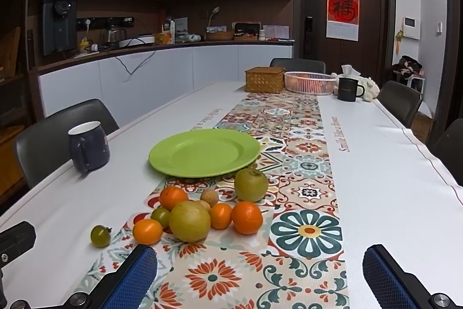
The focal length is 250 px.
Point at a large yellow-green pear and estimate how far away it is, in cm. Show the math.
Location: (189, 221)
Edges: (189, 201), (189, 243)
Size in pixels = 243 - 201 = 42 px
Physical size ≈ 4.8 cm
Depth = focal length · physical size / size in pixels = 250 · 4.8 / 42 = 28.6 cm
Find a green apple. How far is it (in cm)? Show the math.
Location: (251, 184)
Edges: (234, 184), (268, 184)
Size in pixels = 268 - 234 = 34 px
Physical size ≈ 4.7 cm
Depth = focal length · physical size / size in pixels = 250 · 4.7 / 34 = 34.6 cm
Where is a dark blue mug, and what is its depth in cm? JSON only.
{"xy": [88, 146], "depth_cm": 41.2}
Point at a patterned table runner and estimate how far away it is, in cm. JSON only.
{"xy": [224, 282], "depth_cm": 23.9}
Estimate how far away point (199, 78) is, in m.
2.149
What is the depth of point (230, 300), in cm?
22.0
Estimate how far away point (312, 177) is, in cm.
42.9
